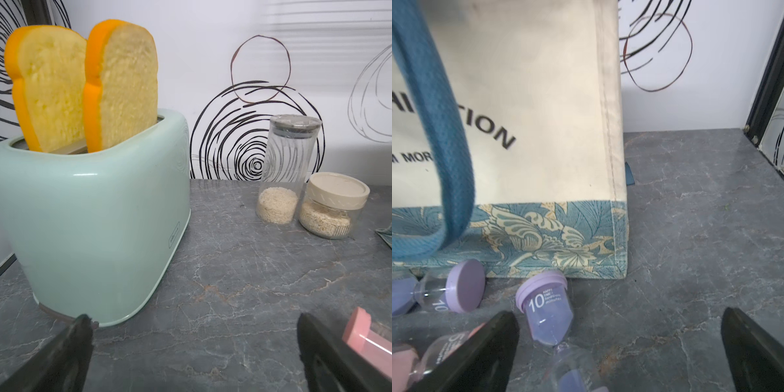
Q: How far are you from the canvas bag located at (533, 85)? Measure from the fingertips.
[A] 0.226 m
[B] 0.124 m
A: B
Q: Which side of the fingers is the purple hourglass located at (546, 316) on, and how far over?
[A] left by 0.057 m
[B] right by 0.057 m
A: A
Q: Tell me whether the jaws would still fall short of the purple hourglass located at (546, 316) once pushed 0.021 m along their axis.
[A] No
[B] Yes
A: B
